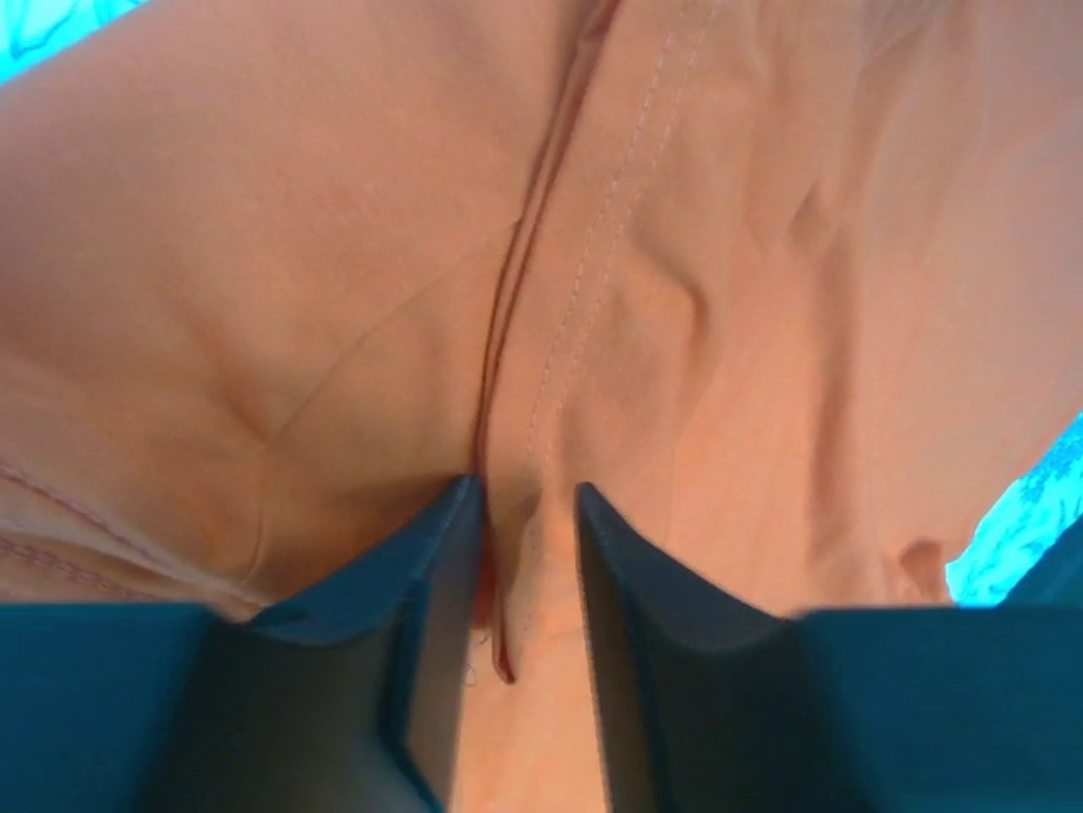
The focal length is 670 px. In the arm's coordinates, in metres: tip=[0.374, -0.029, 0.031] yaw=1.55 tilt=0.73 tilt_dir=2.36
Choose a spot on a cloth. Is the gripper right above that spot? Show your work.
Cloth: pixel (723, 261)
Spot straight below the gripper: (513, 485)
Gap right in the picture ~ 0.052 m
Gap up in the picture ~ 0.048 m
Picture right, in the arm's axes = (cos(yaw), sin(yaw)) = (cos(1.55), sin(1.55)) = (0.021, 1.000)
Picture up, in the arm's axes = (-sin(yaw), cos(yaw)) = (-1.000, 0.021)
Move = gap right * picture right + gap up * picture up = 0.052 * (0.021, 1.000) + 0.048 * (-1.000, 0.021) = (-0.047, 0.053) m
New position = tip + move = (0.374, -0.029) + (-0.047, 0.053) = (0.327, 0.024) m
Length of the move = sqrt((-0.047)**2 + 0.053**2) = 0.071 m
Lined up (within 0.02 m)? 0.071 >= 0.02, so no
